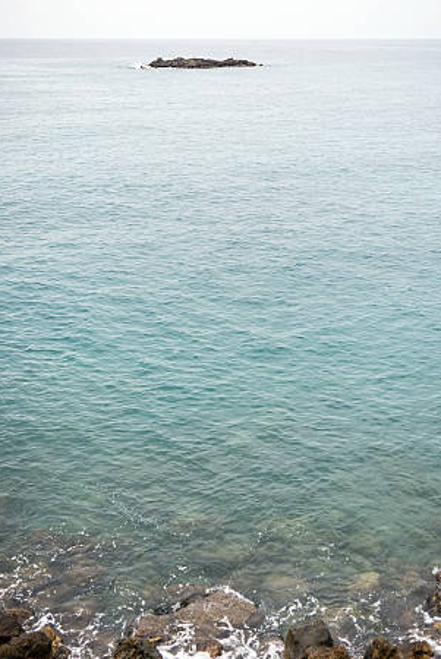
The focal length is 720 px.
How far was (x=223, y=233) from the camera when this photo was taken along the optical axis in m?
67.1

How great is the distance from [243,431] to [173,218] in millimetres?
39032

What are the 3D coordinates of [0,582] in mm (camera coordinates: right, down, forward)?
(-8180, 9387, 27470)

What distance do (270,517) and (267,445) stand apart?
536 cm

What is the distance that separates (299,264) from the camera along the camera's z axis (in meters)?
59.4

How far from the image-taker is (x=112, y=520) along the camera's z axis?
3114cm

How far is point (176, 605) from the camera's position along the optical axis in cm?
2657

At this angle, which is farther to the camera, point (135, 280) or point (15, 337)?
point (135, 280)

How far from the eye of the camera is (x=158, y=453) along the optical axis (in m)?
35.6

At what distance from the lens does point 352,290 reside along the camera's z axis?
177 ft

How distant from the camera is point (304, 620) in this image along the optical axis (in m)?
25.8

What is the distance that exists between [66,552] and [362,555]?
11778 mm

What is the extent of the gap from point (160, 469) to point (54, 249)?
113 feet

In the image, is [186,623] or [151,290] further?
[151,290]

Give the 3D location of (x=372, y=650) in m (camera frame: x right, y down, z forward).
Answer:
(4.69, 9.86, 22.61)

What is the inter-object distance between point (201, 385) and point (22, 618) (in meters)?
17.9

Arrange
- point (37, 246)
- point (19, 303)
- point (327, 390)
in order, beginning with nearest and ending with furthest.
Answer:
point (327, 390) → point (19, 303) → point (37, 246)

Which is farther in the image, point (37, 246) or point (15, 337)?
point (37, 246)

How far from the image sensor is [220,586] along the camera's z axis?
1079 inches

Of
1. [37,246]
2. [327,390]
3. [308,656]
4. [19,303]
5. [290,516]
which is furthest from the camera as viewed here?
[37,246]

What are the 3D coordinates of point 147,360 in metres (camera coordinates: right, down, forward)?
(-4.45, 1.90, 43.84)

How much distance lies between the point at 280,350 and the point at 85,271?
2098cm

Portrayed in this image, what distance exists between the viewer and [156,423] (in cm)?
3790
